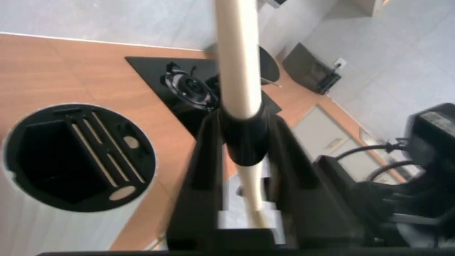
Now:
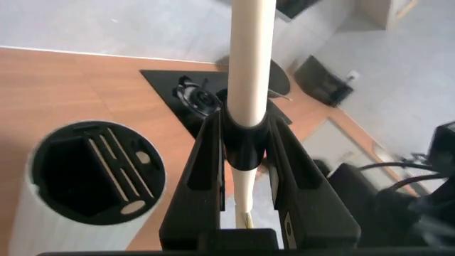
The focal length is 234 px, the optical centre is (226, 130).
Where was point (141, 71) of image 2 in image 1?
[126, 58]
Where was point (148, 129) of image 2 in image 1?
[135, 117]
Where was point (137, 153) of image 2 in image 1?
[125, 138]
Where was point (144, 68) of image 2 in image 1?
[129, 55]
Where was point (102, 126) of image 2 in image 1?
[85, 109]
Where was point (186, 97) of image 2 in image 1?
[174, 85]
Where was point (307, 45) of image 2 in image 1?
[295, 32]
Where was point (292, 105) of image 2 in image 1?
[282, 92]
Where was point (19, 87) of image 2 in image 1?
out of view
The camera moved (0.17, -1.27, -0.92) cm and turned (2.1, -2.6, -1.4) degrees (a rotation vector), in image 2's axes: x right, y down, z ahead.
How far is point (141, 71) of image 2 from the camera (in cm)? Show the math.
Match in image 1: (126, 58)
Lens distortion: small
Corrected for the turn = (126, 58) rotated by (-2.1, 2.6, 1.4) degrees = (141, 66)
Shift in y = 66 - 71 = -5 px, too small to triangulate
Depth by eye ≈ 68.5 cm
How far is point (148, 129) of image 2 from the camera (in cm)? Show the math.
Match in image 1: (135, 117)
Lens distortion: small
Corrected for the turn = (135, 117) rotated by (-2.1, 2.6, 1.4) degrees = (147, 124)
Shift in y = 124 - 129 = -5 px, too small to triangulate
Depth by eye ≈ 55.4 cm
